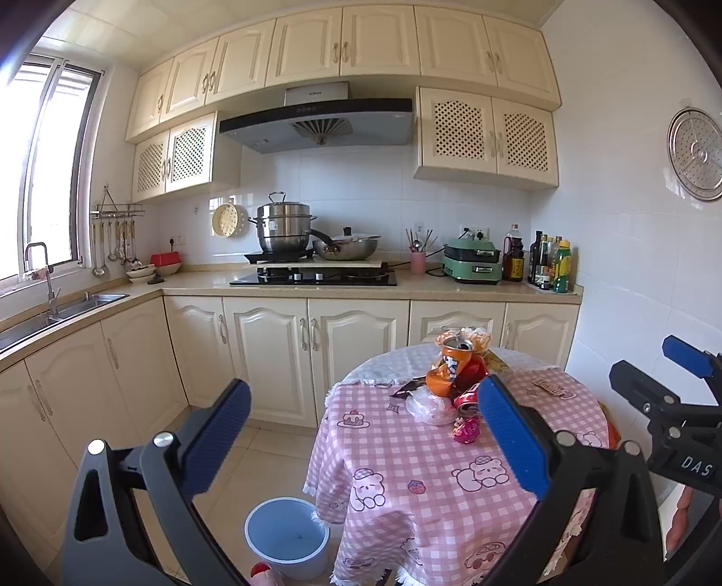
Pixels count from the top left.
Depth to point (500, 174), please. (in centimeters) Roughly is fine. 113 cm
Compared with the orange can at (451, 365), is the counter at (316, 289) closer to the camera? No
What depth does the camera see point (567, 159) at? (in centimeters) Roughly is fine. 97 cm
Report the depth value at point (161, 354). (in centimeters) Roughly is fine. 113 cm
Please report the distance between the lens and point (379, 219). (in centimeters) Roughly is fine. 152 cm
